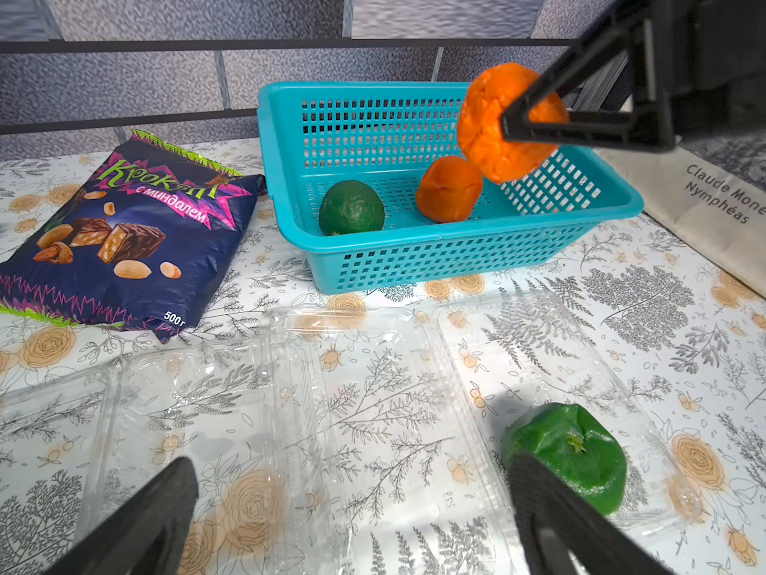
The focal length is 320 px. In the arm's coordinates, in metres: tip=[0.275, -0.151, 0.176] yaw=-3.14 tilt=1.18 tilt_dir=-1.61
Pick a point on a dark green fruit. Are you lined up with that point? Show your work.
Dark green fruit: at (351, 207)
Where the gripper would land if it went straight down: (325, 532)
Offset right in the picture ~ 0.011 m
Offset up in the picture ~ 0.235 m
Picture right, in the arm's axes = (cos(yaw), sin(yaw)) = (cos(-3.14), sin(-3.14)) = (-1.000, -0.002)
Picture up, in the arm's axes = (-sin(yaw), cos(yaw)) = (0.002, -1.000)
Move = offset right * picture right + offset up * picture up = 0.011 * (-1.000, -0.002) + 0.235 * (0.002, -1.000) = (-0.011, -0.235) m
Goal = tip + move = (0.275, -0.151) + (-0.011, -0.235) = (0.264, -0.386) m
Length of the move = sqrt((-0.011)**2 + (-0.235)**2) = 0.235 m
Lined up (within 0.02 m)? 0.235 >= 0.02, so no
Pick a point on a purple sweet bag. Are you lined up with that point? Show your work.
Purple sweet bag: at (123, 234)
Where the gripper would land if it went straight down: (325, 532)
Offset right in the picture ~ -0.186 m
Offset up in the picture ~ 0.189 m
Picture right, in the arm's axes = (cos(yaw), sin(yaw)) = (cos(-3.14), sin(-3.14)) = (-1.000, -0.002)
Picture up, in the arm's axes = (-sin(yaw), cos(yaw)) = (0.002, -1.000)
Move = offset right * picture right + offset up * picture up = -0.186 * (-1.000, -0.002) + 0.189 * (0.002, -1.000) = (0.186, -0.189) m
Goal = tip + move = (0.275, -0.151) + (0.186, -0.189) = (0.461, -0.340) m
Length of the move = sqrt(0.186**2 + (-0.189)**2) = 0.265 m
Lined up (within 0.02 m)? 0.265 >= 0.02, so no
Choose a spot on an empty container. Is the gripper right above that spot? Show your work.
Empty container: at (202, 394)
Where the gripper would land if it went straight down: (325, 532)
Offset right in the picture ~ -0.105 m
Offset up in the picture ~ 0.086 m
Picture right, in the arm's axes = (cos(yaw), sin(yaw)) = (cos(-3.14), sin(-3.14)) = (-1.000, -0.002)
Picture up, in the arm's axes = (-sin(yaw), cos(yaw)) = (0.002, -1.000)
Move = offset right * picture right + offset up * picture up = -0.105 * (-1.000, -0.002) + 0.086 * (0.002, -1.000) = (0.105, -0.086) m
Goal = tip + move = (0.275, -0.151) + (0.105, -0.086) = (0.380, -0.237) m
Length of the move = sqrt(0.105**2 + (-0.086)**2) = 0.136 m
Lined up (within 0.02 m)? 0.136 >= 0.02, so no
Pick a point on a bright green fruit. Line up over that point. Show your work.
Bright green fruit: at (565, 458)
Where the gripper would land if it went straight down: (325, 532)
Offset right in the picture ~ 0.147 m
Offset up in the picture ~ 0.032 m
Picture right, in the arm's axes = (cos(yaw), sin(yaw)) = (cos(-3.14), sin(-3.14)) = (-1.000, -0.002)
Picture up, in the arm's axes = (-sin(yaw), cos(yaw)) = (0.002, -1.000)
Move = offset right * picture right + offset up * picture up = 0.147 * (-1.000, -0.002) + 0.032 * (0.002, -1.000) = (-0.147, -0.032) m
Goal = tip + move = (0.275, -0.151) + (-0.147, -0.032) = (0.128, -0.183) m
Length of the move = sqrt((-0.147)**2 + (-0.032)**2) = 0.150 m
Lined up before the move (within 0.02 m)? 0.150 >= 0.02, so no
